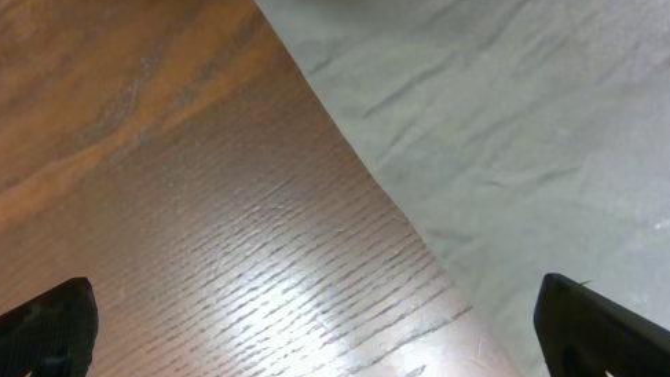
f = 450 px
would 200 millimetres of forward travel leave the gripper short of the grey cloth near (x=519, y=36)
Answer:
No.
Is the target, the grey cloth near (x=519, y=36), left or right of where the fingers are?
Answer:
right
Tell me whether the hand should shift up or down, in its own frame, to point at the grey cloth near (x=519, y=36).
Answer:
Up.
